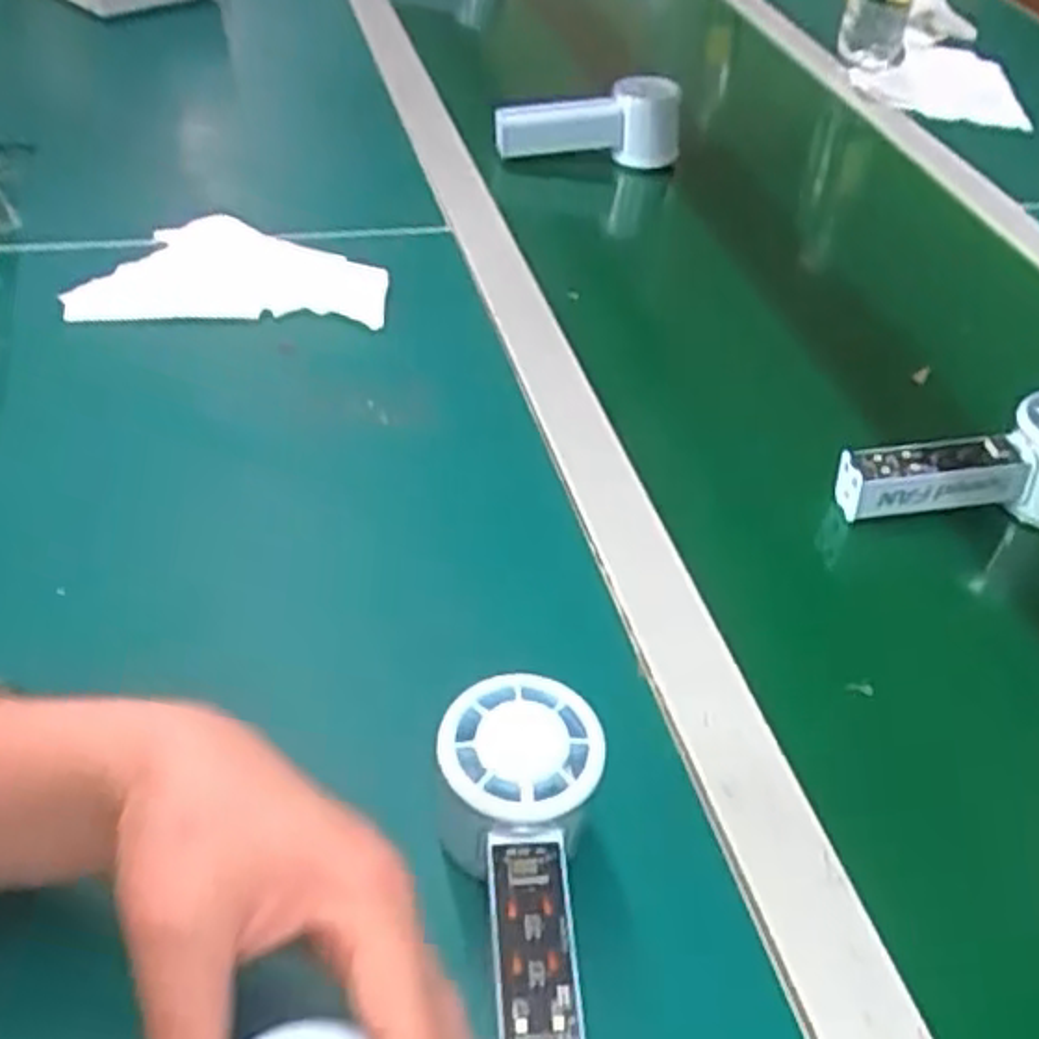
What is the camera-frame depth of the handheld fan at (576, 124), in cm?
95.7
